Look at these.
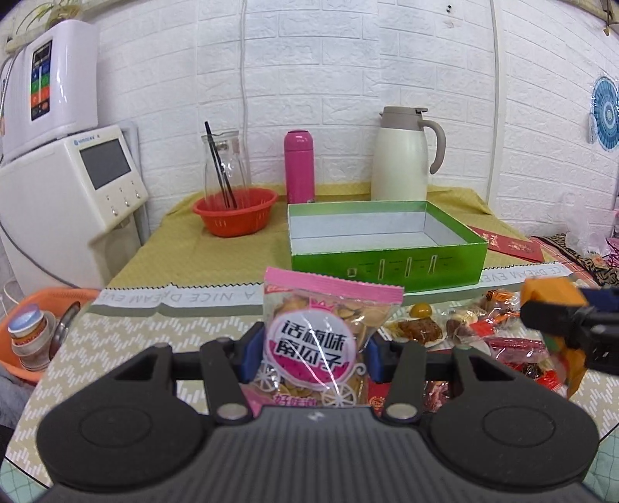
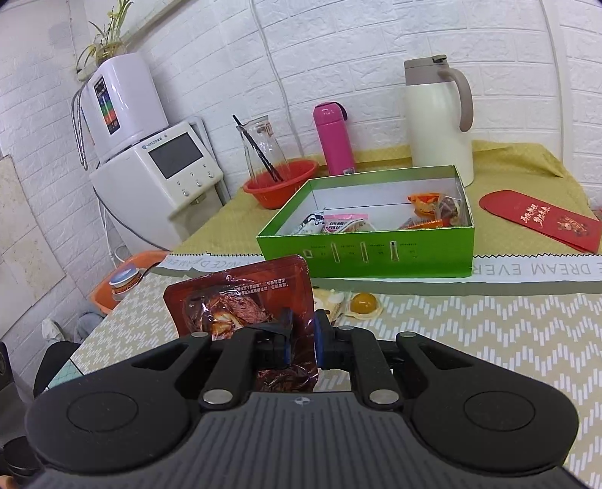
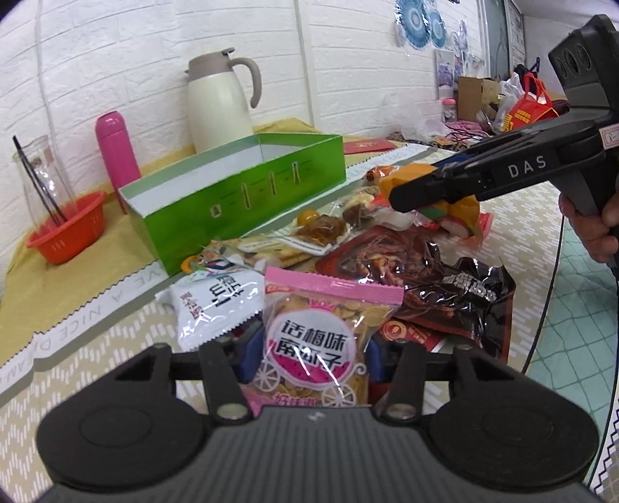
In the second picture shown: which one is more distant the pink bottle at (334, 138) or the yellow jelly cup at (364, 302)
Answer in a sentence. Ranking the pink bottle at (334, 138) and the yellow jelly cup at (364, 302) by depth, the farther comes out as the pink bottle.
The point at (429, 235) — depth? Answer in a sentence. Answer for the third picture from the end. Measured from the camera, the point at (429, 235) is 54.7 centimeters away.
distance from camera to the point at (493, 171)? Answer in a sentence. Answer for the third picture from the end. The point at (493, 171) is at a depth of 70.1 centimeters.
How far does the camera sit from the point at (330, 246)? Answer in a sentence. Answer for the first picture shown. The depth of the point at (330, 246) is 52.1 centimeters.
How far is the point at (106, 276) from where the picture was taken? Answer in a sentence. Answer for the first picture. The distance from the camera to the point at (106, 276) comes out to 53.1 centimeters.
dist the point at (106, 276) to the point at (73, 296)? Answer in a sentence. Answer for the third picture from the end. The point at (73, 296) lies at a distance from the point at (106, 276) of about 10.8 centimeters.
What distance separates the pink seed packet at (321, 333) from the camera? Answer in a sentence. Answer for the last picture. From where the picture was taken, the pink seed packet at (321, 333) is about 13.0 centimeters away.
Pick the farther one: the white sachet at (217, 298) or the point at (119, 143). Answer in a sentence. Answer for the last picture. Out of the white sachet at (217, 298) and the point at (119, 143), the one further from the camera is the point at (119, 143).
